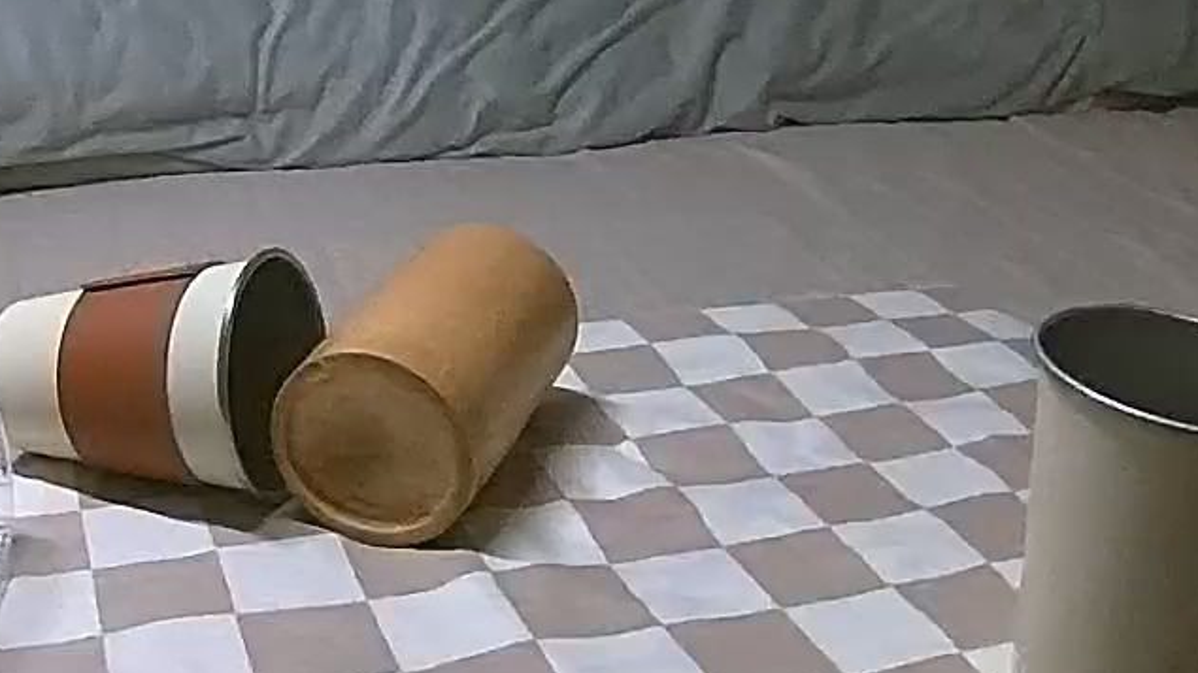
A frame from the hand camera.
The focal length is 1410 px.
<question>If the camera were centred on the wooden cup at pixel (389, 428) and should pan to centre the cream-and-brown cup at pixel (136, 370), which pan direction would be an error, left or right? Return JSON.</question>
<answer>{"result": "right"}</answer>
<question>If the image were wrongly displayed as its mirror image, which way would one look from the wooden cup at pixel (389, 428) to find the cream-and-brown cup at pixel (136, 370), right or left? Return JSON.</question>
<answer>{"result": "right"}</answer>
